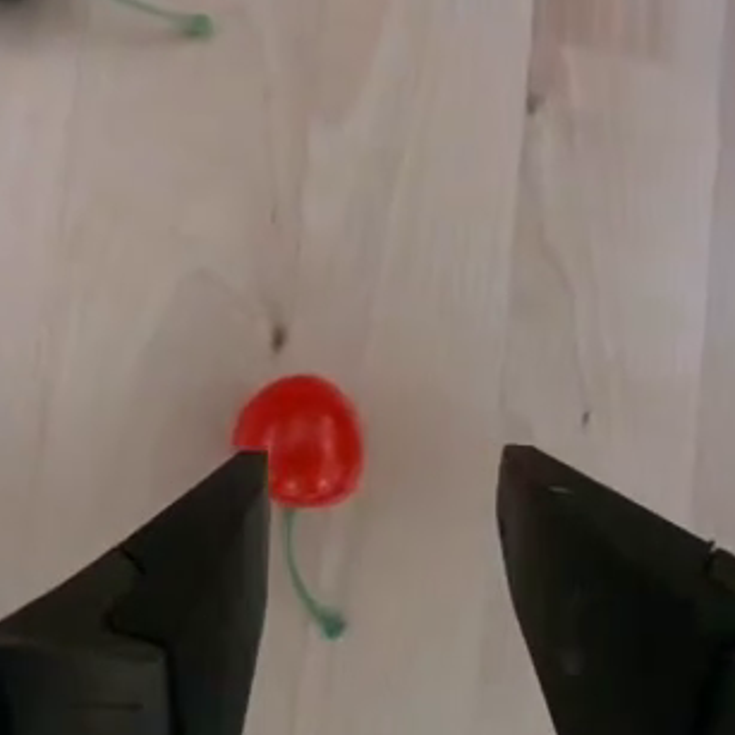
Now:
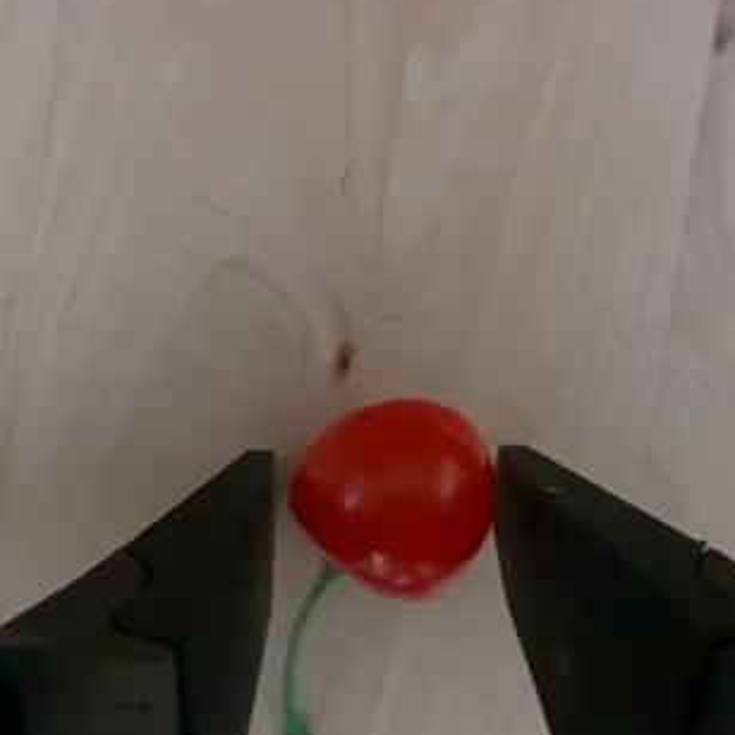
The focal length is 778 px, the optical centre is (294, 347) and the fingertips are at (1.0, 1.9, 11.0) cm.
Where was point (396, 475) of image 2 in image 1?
[299, 426]
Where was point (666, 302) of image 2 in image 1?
[505, 291]
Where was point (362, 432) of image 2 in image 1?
[275, 398]
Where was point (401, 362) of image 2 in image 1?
[317, 338]
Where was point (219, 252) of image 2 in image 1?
[188, 268]
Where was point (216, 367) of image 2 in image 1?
[189, 347]
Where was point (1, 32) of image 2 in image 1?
[32, 125]
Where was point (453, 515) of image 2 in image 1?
[341, 452]
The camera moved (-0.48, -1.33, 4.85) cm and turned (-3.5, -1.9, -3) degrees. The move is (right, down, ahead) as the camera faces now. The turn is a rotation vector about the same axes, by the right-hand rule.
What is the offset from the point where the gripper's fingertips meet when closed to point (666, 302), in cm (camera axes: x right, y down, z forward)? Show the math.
In image 1: (505, 291)
Lens distortion: small
Without the rotation = (505, 291) rotated by (3.5, 1.9, 3) degrees = (538, 254)
Parallax in x = 538 - 666 = -128 px
Pixels from centre = 538 - 294 = 244 px
Depth = (focal length · move right - pixels from centre · move ahead) / parallax = (778 · (-0.48) - 244 · 4.85) / (-128) = (-373.44 - 1183.4) / (-128) = -1556.84 / (-128) = 12.2 cm
Right of the camera = (x - centre x) · depth / focal length = (666 - 294) · 12.2 / 778 = 5.8 cm
Down from the camera = (y - centre y) · depth / focal length = (302 - 347) · 12.2 / 778 = -0.7 cm
From the fingertips = (right, down, depth) - fingertips = (5.8, -0.7, 12.2) - (1.0, 1.9, 11.0) = (4.8, -2.6, 1.2) cm
Between the fingers? no
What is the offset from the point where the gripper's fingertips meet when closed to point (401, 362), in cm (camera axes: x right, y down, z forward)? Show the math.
In image 1: (317, 338)
Lens distortion: small
Without the rotation = (317, 338) rotated by (3.5, 1.9, 3) degrees = (345, 292)
Parallax in y = 292 - 362 = -70 px
Pixels from centre = 292 - 347 = -55 px
Depth = (focal length · move down - pixels from centre · move ahead) / parallax = (778 · (-1.33) - (-55) · 4.85) / (-70) = (-1034.74 - (-266.75)) / (-70) = -767.99 / (-70) = 11.0 cm
Right of the camera = (x - centre x) · depth / focal length = (401 - 294) · 11.0 / 778 = 1.5 cm
Down from the camera = (y - centre y) · depth / focal length = (362 - 347) · 11.0 / 778 = 0.2 cm
From the fingertips = (right, down, depth) - fingertips = (1.5, 0.2, 11.0) - (1.0, 1.9, 11.0) = (0.5, -1.7, 0.0) cm
Between the fingers? maybe
